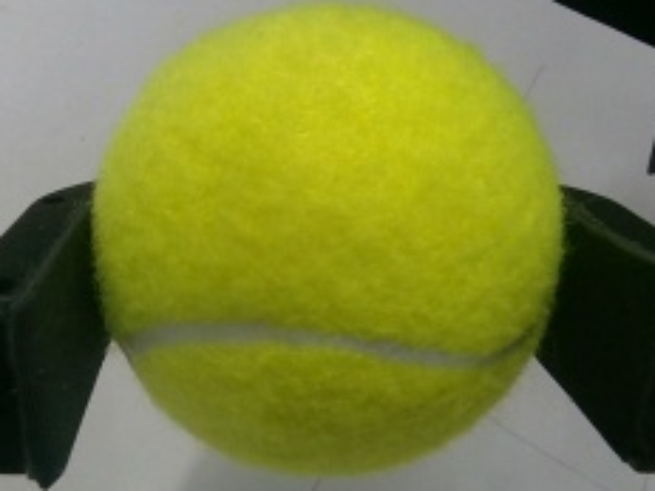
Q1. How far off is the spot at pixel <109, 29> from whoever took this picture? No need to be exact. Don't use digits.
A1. ten inches

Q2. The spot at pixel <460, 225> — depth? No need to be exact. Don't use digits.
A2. three inches

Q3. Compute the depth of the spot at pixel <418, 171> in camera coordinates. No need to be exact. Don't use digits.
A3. three inches

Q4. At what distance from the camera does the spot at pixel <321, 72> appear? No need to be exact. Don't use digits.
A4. three inches

